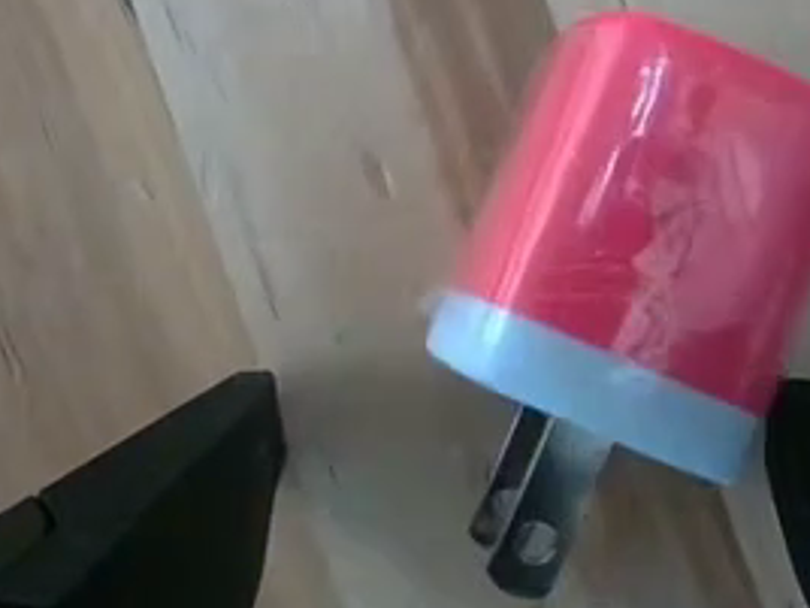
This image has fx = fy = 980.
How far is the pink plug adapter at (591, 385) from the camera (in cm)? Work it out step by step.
True span ≈ 4.6 cm
Edge pixels: (510, 590), (728, 45)
Apparent span = √((728 − 510)² + (590 − 45)²) = 587 px
Depth = focal length × true span / apparent span = 980 × 4.6 / 587 = 7.7 cm
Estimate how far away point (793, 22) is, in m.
0.101
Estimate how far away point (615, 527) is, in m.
0.100
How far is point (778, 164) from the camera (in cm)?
7.3
